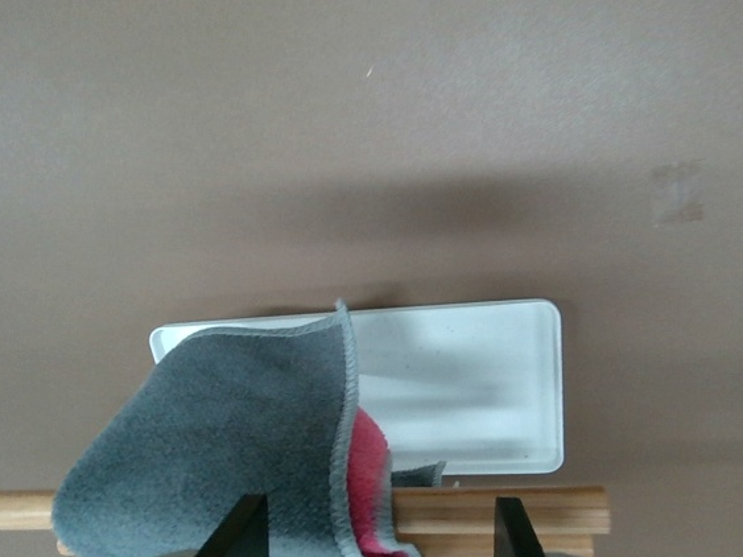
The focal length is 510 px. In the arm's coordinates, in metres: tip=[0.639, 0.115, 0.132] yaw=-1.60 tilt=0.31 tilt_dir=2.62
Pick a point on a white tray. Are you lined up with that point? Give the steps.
White tray: pixel (459, 379)
Going straight down, the gripper lands at: (384, 503)
Error right in the picture ≈ 0.017 m
Error up in the picture ≈ -0.021 m (as if seen from straight overhead; perspective puts the point's pixel above the landing spot)
Picture right, in the arm's axes = (cos(yaw), sin(yaw)) = (cos(-1.60), sin(-1.60)) = (-0.029, -1.000)
Picture up, in the arm's axes = (-sin(yaw), cos(yaw)) = (1.000, -0.029)
Move = error right × picture right + error up × picture up = 0.017 × (-0.029, -1.000) + (-0.021) × (1.000, -0.029) = (-0.021, -0.016) m
New position = tip + move = (0.639, 0.115) + (-0.021, -0.016) = (0.618, 0.099) m
Distance to move = √((-0.021)² + (-0.016)²) = 0.026 m
Lined up (within 0.02 m)? 0.026 ≥ 0.02, so no
